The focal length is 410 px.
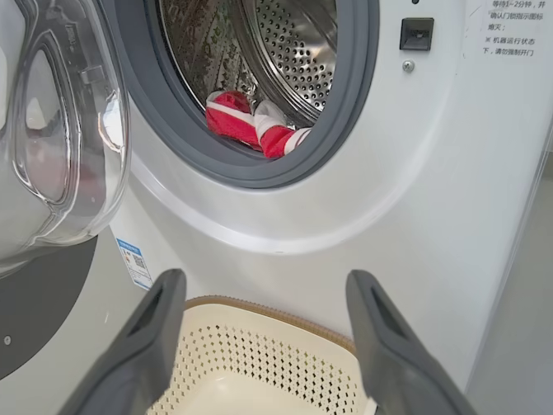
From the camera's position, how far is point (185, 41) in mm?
570

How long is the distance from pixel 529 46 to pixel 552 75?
0.02 meters

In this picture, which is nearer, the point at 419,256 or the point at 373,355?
the point at 373,355

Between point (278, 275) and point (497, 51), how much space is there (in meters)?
0.32

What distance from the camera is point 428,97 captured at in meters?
0.32

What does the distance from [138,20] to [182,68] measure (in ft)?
0.29

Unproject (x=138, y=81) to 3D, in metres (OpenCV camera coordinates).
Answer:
(-0.170, -0.153, 0.504)

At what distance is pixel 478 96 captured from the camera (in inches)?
11.25

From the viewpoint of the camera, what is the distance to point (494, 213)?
31.5 centimetres

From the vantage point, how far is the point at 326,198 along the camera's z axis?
42.1 centimetres

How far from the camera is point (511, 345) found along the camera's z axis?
623 millimetres

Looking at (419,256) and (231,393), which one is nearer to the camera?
(419,256)

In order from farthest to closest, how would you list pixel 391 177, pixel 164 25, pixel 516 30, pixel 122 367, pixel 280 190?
pixel 164 25, pixel 280 190, pixel 391 177, pixel 516 30, pixel 122 367

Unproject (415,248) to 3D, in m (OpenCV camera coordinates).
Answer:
(0.124, 0.038, 0.368)

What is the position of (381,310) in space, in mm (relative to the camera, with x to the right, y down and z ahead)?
(24, 24, 91)

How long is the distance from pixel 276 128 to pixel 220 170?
0.278 feet

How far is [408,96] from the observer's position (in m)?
0.33

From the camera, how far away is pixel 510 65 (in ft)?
0.88

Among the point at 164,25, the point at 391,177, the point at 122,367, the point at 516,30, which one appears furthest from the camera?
the point at 164,25

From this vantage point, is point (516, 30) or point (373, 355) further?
point (516, 30)

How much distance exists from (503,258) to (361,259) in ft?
0.41

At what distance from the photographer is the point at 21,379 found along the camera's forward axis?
2.050 ft

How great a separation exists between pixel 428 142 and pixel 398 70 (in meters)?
0.06
